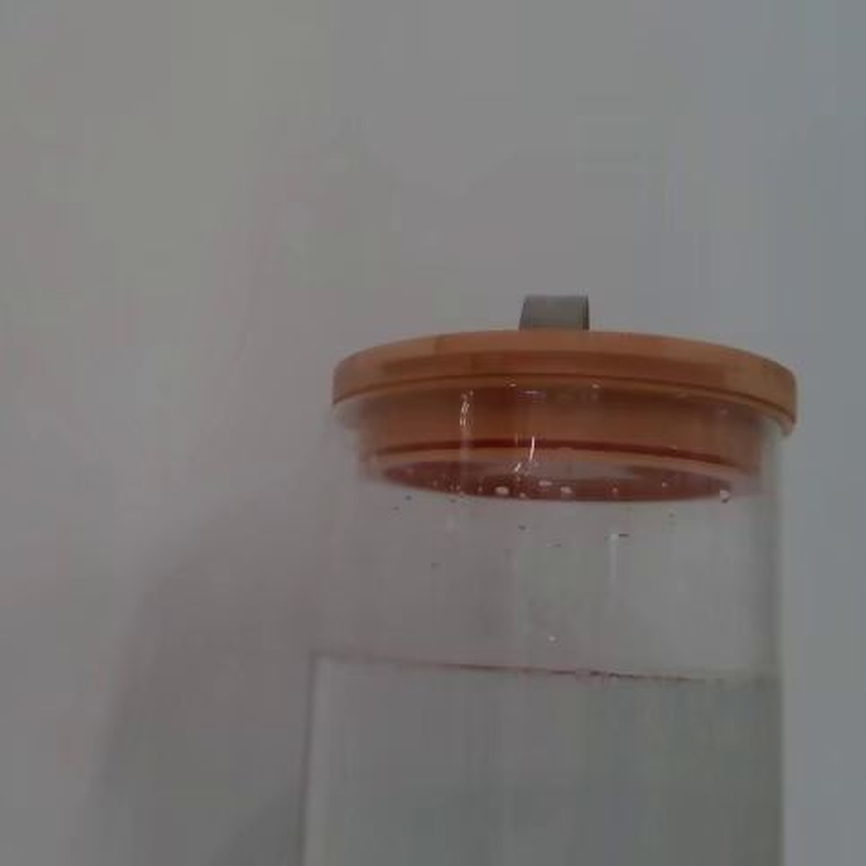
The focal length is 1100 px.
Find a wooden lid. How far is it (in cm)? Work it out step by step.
Position in the image: (637, 361)
Edges: (345, 359), (794, 388)
Apparent size = √((794 - 345)² + (388 - 359)²) = 450 px
Physical size ≈ 13.0 cm
Depth = focal length · physical size / apparent size = 1100 · 13.0 / 450 = 31.8 cm
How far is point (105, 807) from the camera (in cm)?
39.8
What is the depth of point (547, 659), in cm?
28.9
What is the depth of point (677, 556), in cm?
30.3
